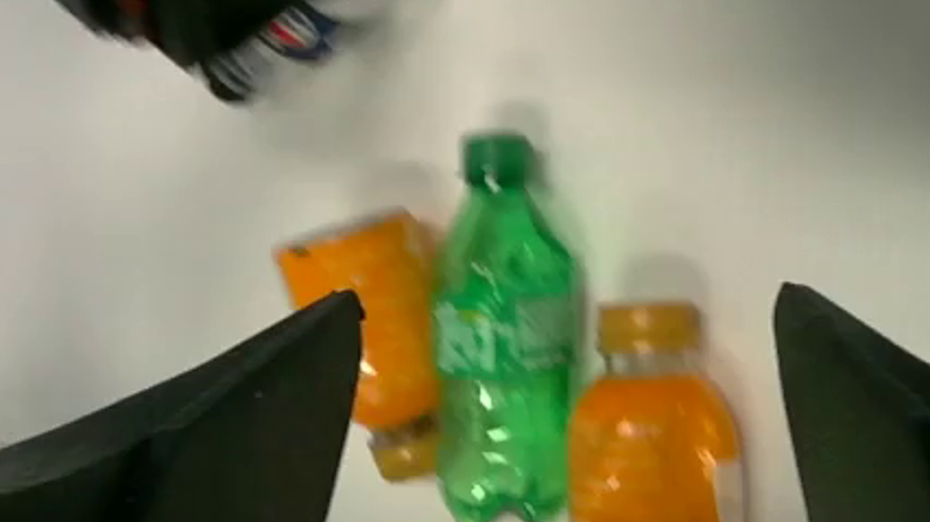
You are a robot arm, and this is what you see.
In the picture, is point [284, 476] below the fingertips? yes
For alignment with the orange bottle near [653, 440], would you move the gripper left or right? right
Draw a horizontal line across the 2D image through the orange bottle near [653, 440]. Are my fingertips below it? no
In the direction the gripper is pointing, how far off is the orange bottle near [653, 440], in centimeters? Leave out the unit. 5
